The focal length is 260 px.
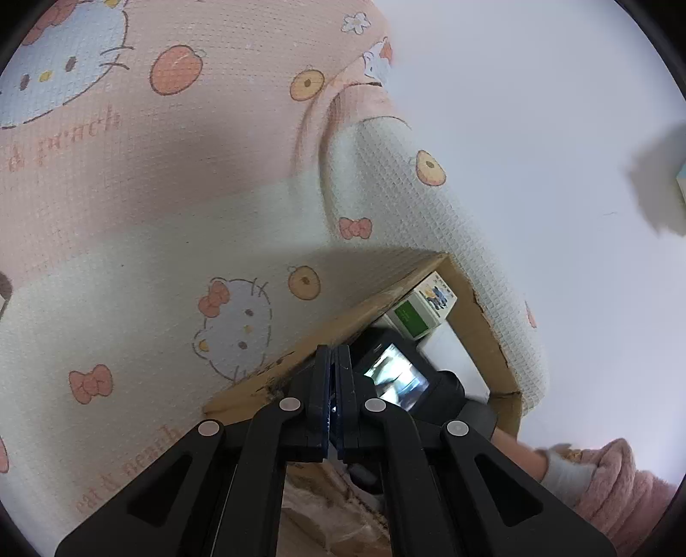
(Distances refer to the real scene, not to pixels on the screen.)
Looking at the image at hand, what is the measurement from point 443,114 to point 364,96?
152 millimetres

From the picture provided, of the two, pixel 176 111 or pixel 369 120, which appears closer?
pixel 176 111

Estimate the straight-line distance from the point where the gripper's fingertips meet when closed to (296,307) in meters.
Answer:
0.25

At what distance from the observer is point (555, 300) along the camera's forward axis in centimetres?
33.4

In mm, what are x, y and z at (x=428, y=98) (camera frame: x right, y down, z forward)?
(161, -333, 360)

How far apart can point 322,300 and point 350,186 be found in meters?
0.18

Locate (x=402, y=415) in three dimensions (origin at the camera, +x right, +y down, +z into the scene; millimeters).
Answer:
(19, 39, 70)

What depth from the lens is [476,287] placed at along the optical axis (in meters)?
0.31

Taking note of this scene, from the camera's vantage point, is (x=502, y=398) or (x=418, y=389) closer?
(x=418, y=389)

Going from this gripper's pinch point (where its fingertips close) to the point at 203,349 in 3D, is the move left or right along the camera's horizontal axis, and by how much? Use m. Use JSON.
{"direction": "left", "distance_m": 0.152}

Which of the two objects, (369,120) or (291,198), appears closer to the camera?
(369,120)

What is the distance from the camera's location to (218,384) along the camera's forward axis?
10.08 inches

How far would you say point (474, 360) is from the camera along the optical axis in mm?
327

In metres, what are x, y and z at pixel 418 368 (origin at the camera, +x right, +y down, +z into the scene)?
(0.060, 0.062, 0.184)

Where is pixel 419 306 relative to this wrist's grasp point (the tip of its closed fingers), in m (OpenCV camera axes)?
(0.085, -0.013, 0.133)

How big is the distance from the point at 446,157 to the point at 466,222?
0.441 ft

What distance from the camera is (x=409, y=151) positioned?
31.8 cm

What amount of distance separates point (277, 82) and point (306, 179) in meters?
0.17

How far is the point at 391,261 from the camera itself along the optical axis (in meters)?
0.38

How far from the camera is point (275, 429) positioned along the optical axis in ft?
0.21

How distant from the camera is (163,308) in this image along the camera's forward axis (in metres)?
0.25

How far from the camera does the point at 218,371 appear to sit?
26.3cm

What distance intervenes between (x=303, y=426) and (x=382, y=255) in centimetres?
33.3

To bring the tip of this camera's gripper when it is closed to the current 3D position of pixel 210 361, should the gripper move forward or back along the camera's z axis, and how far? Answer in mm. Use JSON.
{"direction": "forward", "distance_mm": 132}

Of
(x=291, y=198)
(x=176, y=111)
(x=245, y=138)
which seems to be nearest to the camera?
(x=176, y=111)

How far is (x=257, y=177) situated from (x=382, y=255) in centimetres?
22.6

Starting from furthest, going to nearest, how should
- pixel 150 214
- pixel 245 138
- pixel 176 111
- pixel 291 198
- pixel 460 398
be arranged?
1. pixel 291 198
2. pixel 245 138
3. pixel 150 214
4. pixel 176 111
5. pixel 460 398
